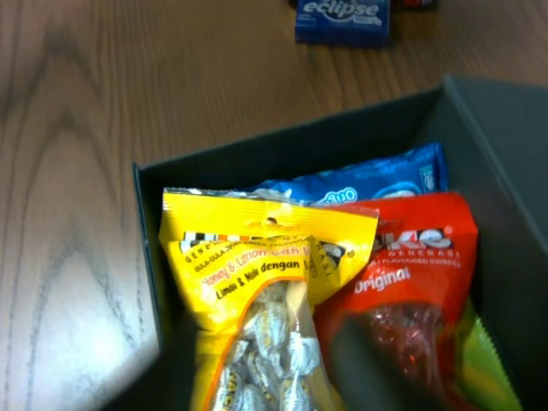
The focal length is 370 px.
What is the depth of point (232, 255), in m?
0.175
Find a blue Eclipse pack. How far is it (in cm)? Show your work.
Pixel: (335, 22)
Endpoints: (296, 23), (388, 23)
Span in the image = 388 - 296 = 92 px
Physical span ≈ 7.5 cm
Distance from the camera = focal length · physical span / span in the image = 370 · 7.5 / 92 = 30.2 cm
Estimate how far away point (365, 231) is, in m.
0.186
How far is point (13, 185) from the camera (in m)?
0.291
